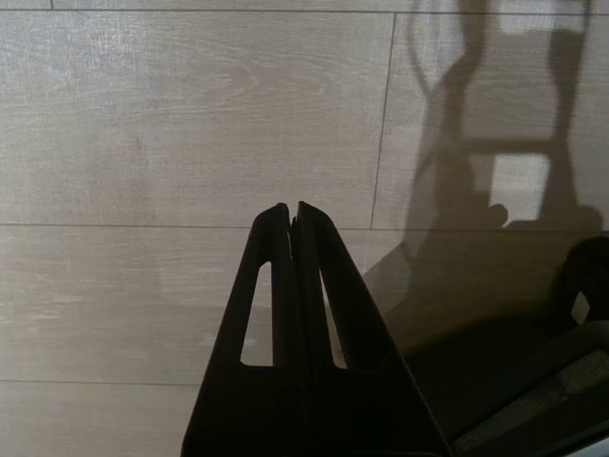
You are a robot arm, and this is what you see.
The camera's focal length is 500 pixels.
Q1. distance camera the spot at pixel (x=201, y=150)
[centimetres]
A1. It's roughly 45.1 centimetres from the lens.

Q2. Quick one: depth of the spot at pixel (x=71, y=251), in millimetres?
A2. Roughly 477 millimetres.

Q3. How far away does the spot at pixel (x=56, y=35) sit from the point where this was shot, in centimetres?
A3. The spot at pixel (x=56, y=35) sits about 40.2 centimetres away.

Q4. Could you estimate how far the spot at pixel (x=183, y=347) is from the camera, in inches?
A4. 20.9 inches or so.

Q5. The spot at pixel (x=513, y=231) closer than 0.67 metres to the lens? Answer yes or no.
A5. yes

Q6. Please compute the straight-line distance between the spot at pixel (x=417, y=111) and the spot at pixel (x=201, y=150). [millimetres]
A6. 195 millimetres

